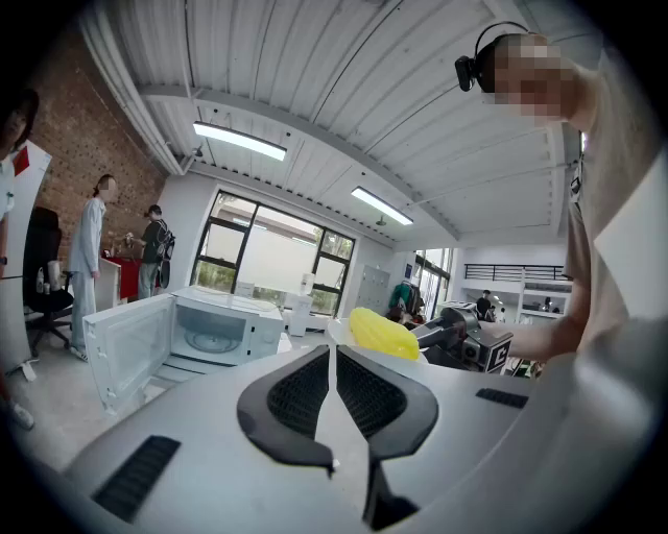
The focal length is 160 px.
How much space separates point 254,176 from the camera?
282.7cm

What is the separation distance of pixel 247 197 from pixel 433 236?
14.575 ft

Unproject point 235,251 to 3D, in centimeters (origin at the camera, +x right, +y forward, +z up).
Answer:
(-219.5, 316.7, 36.8)

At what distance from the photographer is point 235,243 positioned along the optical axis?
315.8 cm

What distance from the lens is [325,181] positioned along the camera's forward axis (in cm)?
261.9

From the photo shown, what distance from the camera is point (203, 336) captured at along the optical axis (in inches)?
22.71

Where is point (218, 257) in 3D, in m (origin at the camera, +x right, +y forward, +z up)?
(-2.541, 3.022, 0.250)

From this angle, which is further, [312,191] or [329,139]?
[312,191]

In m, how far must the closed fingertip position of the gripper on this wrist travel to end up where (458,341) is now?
0.234

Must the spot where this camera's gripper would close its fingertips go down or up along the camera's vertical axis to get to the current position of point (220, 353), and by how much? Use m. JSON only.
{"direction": "down", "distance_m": 0.296}

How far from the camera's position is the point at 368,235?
163.52 inches

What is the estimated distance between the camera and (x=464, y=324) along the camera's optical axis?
8.24 inches

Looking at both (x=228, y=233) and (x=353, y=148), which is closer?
(x=353, y=148)

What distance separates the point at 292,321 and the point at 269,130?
128.70 inches

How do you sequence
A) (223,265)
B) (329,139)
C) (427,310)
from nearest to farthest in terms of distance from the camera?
1. (329,139)
2. (223,265)
3. (427,310)

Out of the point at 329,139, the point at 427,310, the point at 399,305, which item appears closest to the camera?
the point at 329,139

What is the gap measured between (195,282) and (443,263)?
314.99 inches

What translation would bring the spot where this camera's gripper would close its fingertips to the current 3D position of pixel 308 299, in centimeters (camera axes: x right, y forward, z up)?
(-54.0, 308.1, -59.7)

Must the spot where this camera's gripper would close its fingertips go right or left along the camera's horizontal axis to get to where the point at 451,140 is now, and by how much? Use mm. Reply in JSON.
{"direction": "right", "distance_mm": 1214}

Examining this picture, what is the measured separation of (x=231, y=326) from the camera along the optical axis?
69.4cm

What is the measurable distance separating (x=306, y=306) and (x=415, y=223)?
9.836 feet

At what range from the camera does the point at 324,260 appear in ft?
13.435

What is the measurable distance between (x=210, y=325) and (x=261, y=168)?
2.938 meters

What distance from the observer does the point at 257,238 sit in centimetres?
336.3

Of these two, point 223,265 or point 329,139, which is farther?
point 223,265

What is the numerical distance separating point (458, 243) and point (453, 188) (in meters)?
1.547

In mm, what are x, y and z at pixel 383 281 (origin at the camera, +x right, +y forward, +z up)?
(1281, 3991, -331)
